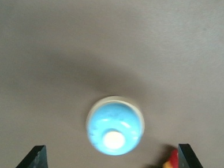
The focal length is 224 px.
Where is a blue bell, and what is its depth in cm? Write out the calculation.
Location: (114, 126)
Endpoints: (115, 96), (115, 155)
Size in the image = 155 − 96 = 59 px
Physical size ≈ 6.4 cm
Distance = focal length × physical size ÷ size in the image = 224 × 6.4 ÷ 59 = 24.3 cm
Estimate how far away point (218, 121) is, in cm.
26.8
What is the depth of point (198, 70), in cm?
25.4
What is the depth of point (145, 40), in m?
0.247
